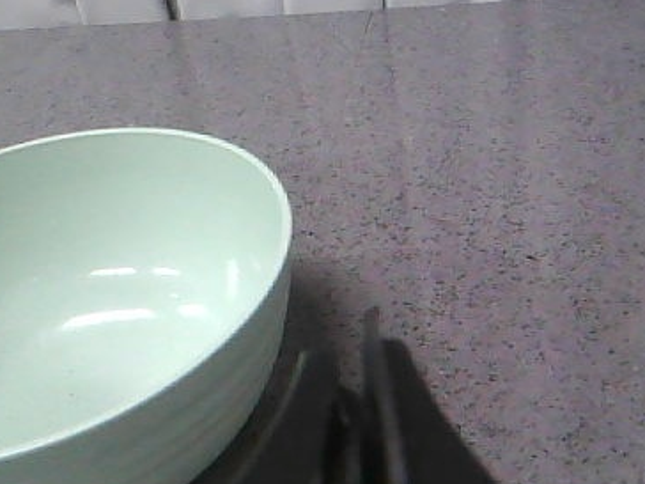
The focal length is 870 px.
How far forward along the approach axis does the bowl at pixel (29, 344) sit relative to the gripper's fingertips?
258 millimetres
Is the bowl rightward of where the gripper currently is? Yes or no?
no
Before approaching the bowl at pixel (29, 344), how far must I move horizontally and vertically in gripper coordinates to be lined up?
151 millimetres left, 148 millimetres down
